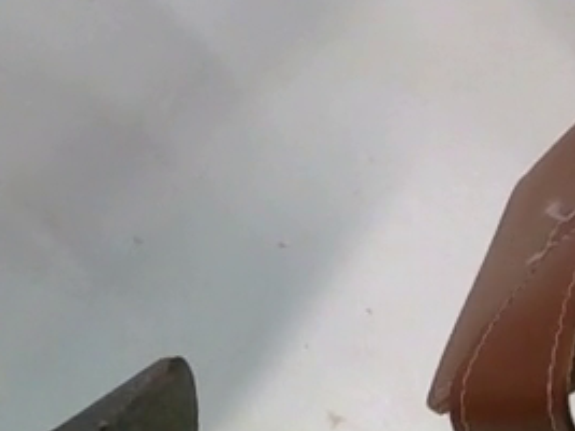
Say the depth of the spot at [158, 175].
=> 281 millimetres
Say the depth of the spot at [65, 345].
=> 253 millimetres
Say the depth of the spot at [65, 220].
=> 267 millimetres
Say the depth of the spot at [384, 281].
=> 290 millimetres
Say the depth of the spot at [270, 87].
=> 305 millimetres
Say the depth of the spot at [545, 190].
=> 184 millimetres
